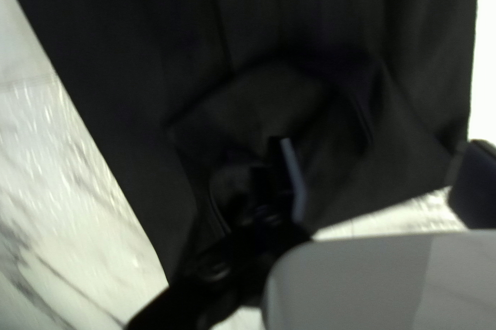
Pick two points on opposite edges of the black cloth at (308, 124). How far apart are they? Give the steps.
Real size ≈ 21.9 cm
Edge pixels: (85, 124), (467, 124)
Size in pixels = 467 − 85 = 382 px
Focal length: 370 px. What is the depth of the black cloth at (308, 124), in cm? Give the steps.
Distance = focal length × real size ÷ size in pixels = 370 × 21.9 ÷ 382 = 21.2 cm
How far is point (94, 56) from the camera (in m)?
0.198
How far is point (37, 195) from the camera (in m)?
0.262
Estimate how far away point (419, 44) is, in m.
0.185
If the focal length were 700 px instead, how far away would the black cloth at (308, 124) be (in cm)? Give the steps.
Distance = focal length × real size ÷ size in pixels = 700 × 21.9 ÷ 382 = 40.1 cm
